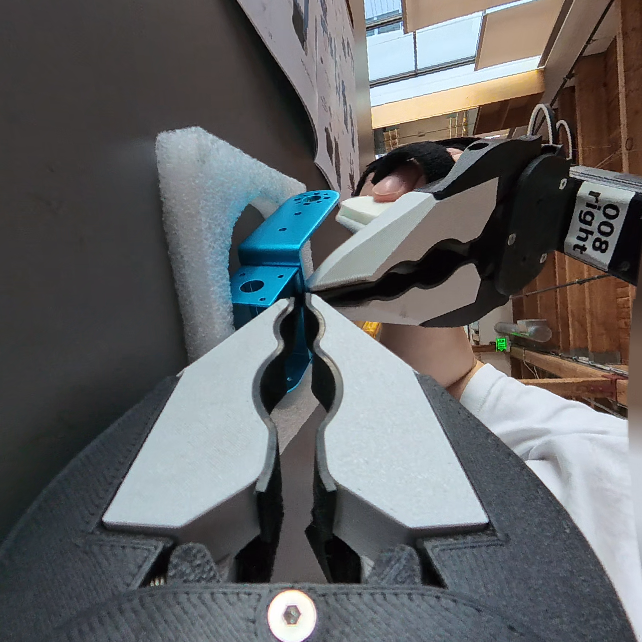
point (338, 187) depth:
14.6 in
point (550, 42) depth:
199.7 in
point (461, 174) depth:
6.8 in
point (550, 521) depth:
2.6 in
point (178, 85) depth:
5.2 in
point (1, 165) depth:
2.9 in
